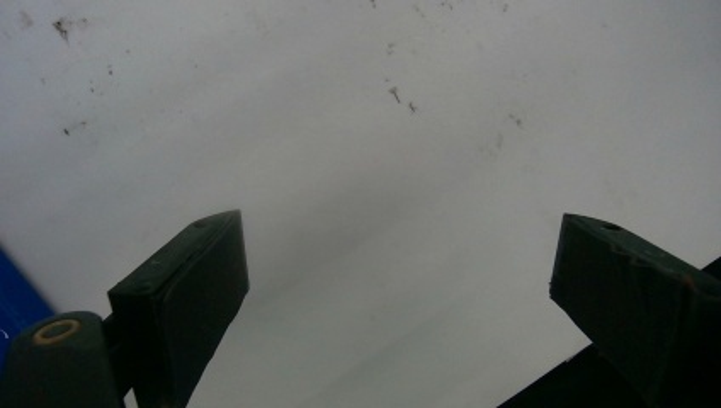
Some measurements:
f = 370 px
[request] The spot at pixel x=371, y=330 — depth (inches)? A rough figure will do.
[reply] 7 inches
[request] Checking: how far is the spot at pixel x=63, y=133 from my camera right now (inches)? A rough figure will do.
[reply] 6 inches
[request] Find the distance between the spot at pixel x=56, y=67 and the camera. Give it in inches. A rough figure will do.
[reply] 6 inches
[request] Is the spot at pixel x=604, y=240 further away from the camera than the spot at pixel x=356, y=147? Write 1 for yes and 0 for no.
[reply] 0
